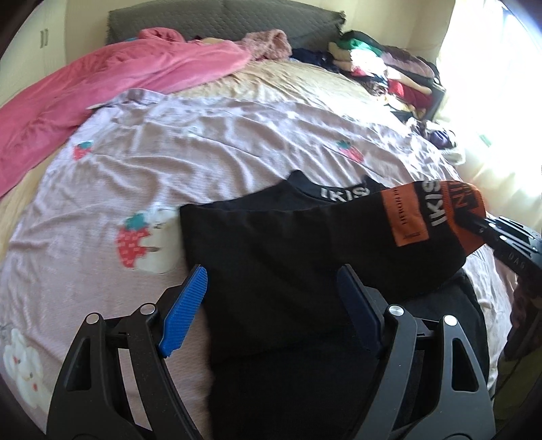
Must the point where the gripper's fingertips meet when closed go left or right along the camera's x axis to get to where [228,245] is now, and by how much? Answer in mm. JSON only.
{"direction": "left", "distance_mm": 39}

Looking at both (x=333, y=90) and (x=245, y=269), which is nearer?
(x=245, y=269)

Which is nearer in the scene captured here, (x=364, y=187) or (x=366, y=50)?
(x=364, y=187)

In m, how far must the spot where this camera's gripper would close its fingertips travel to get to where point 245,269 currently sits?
0.057

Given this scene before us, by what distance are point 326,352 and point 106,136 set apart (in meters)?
0.545

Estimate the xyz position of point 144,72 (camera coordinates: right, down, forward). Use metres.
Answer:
(-0.404, -0.460, 0.456)

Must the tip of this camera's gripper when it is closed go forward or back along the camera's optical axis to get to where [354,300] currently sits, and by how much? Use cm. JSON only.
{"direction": "back", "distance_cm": 4.4}

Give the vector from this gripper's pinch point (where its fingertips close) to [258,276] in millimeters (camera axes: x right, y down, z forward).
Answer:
(-10, 19, 49)

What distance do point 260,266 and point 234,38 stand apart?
1853mm

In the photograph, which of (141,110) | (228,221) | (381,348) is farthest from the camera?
(141,110)

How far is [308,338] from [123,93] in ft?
2.196

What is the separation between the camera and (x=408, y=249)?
0.186m

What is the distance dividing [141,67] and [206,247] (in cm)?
66.8

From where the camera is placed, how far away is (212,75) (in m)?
0.643

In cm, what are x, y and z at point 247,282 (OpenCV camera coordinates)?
(-2.0, 5.8, 17.4)

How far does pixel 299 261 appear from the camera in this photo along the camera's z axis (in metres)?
0.193

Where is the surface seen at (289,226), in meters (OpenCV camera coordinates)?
(0.020, 0.011, 0.218)

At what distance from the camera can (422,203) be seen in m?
0.183

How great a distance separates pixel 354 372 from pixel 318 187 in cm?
23.4

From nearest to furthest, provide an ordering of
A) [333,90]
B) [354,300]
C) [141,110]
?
[354,300] → [141,110] → [333,90]

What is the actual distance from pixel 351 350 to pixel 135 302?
21.2cm

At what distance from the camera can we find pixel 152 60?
1.538 feet

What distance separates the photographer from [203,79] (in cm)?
61.6

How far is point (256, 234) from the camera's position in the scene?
0.674ft

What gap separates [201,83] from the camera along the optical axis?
0.621 m

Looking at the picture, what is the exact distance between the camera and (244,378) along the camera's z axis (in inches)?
4.99

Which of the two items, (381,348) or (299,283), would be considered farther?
(299,283)
